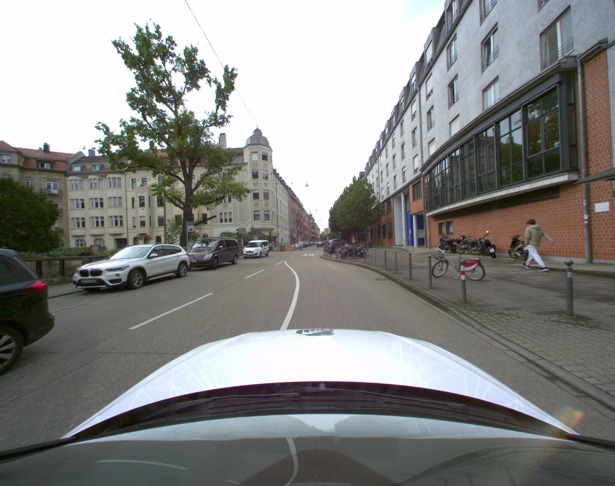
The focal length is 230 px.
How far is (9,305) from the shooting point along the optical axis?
2.88 metres

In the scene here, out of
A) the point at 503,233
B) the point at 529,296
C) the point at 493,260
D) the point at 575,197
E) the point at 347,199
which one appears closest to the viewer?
the point at 529,296

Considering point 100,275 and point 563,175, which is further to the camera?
point 563,175

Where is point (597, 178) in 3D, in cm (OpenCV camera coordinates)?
(826, -179, 665)

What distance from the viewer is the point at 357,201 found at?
32.2 metres

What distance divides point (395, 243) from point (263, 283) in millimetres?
27207

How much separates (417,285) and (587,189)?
7335 mm

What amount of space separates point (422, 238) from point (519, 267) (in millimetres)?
18466

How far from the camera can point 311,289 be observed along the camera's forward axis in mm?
7576

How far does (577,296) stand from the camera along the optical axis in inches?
190

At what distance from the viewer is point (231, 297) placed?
6656 mm

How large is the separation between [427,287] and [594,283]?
3.70 metres

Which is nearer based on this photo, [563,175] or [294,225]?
[563,175]

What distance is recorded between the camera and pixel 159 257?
30.9 feet

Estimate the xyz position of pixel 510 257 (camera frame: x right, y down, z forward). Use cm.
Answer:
(978, 77, 1132)

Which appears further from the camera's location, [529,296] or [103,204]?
[103,204]

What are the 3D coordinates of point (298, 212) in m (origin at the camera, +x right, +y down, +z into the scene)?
(-4.70, -9.93, 79.43)

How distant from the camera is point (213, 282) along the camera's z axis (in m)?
9.32

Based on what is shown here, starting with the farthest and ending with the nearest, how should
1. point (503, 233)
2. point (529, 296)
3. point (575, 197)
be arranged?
point (503, 233)
point (575, 197)
point (529, 296)

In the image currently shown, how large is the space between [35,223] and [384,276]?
19499 mm

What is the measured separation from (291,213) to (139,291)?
63.6 m

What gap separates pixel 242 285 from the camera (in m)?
8.58

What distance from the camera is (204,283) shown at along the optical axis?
9223 millimetres
